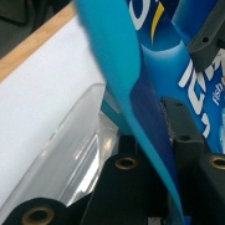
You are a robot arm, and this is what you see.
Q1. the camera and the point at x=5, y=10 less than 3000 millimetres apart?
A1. yes

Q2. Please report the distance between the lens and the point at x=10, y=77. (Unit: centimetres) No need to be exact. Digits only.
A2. 45

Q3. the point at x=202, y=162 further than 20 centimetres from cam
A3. no

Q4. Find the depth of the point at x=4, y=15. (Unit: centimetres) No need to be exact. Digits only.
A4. 188

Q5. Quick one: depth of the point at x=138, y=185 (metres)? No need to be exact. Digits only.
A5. 0.07

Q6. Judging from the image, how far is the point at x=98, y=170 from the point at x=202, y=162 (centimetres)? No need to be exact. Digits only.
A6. 26

